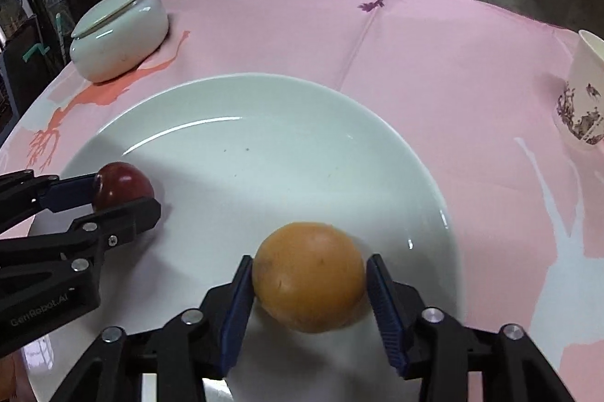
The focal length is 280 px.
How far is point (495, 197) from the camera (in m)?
0.143
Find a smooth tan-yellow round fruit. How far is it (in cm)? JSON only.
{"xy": [307, 267], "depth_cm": 9.9}
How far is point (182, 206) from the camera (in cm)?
15.5
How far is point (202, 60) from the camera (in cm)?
23.1
